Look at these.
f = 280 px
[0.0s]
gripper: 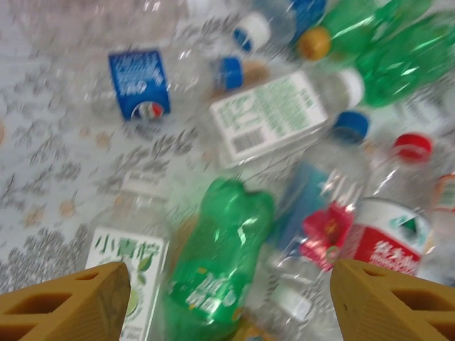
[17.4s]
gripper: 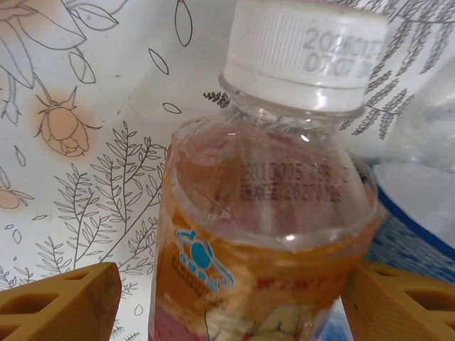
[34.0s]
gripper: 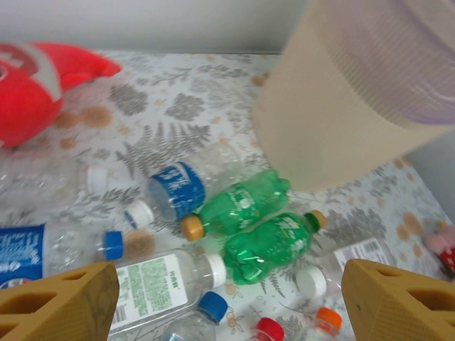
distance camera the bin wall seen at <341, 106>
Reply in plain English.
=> Maybe 32.1 cm.
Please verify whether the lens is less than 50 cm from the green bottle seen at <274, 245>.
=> yes
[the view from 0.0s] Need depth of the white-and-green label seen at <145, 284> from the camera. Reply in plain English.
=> That's 20.5 cm.
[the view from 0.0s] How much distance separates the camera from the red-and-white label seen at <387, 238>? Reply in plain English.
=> Close to 21.1 cm.
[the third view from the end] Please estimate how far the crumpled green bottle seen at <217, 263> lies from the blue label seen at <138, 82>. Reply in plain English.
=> roughly 15.2 cm
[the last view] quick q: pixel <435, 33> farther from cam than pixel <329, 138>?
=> no
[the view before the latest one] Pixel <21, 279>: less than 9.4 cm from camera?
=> no
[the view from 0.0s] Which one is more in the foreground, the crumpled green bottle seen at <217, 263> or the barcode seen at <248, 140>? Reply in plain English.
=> The crumpled green bottle is the nearer one.
